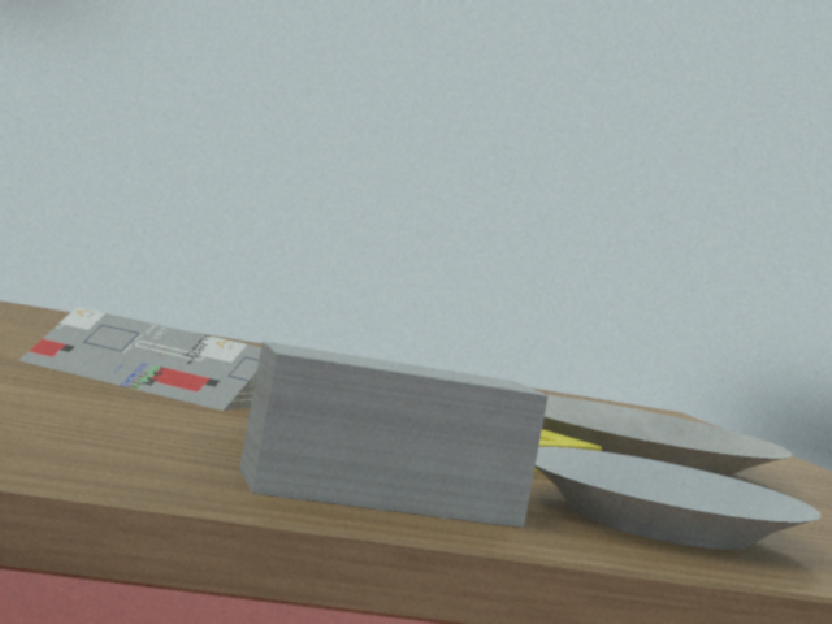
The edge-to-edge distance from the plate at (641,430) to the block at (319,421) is 0.189 m.
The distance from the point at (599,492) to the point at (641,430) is 0.368 m.
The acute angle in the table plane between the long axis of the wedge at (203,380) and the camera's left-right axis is 22 deg.
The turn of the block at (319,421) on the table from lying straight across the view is 15 deg.
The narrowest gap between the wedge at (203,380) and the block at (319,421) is 0.173 m.
